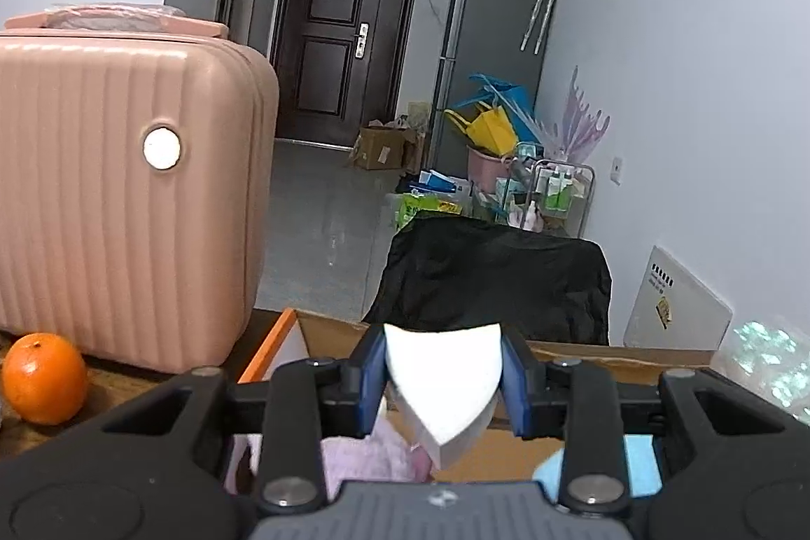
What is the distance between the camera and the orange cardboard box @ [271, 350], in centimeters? 29.5 cm
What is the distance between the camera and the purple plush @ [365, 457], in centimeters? 18.9 cm
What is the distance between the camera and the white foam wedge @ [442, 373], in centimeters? 12.4 cm
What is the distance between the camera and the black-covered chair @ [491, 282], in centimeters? 116.5 cm
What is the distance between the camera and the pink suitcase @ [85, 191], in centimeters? 27.6 cm
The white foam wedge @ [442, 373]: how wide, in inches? 1.0 in
